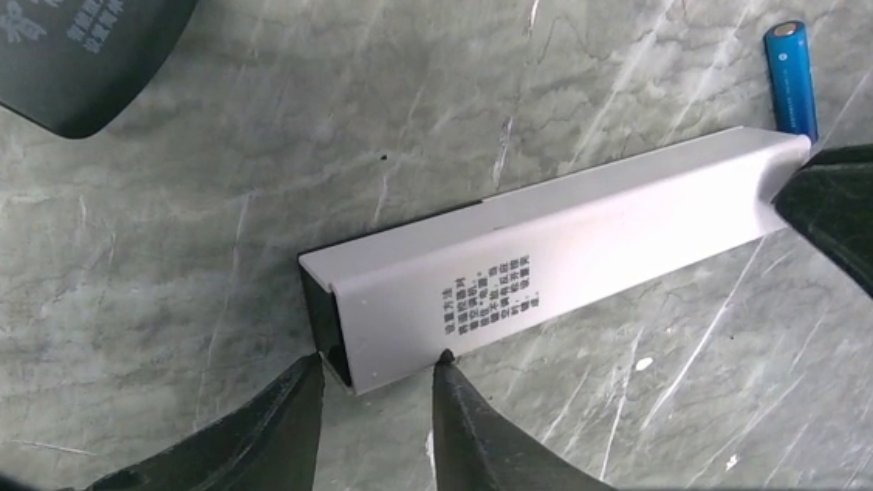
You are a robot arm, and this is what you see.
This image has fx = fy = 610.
the blue battery sideways correction (millimetres) = 121 right
range to the remote from gripper tips (millimetres) = 97
the blue battery forward separation from the fingertips along the tool axis (millimetres) = 96
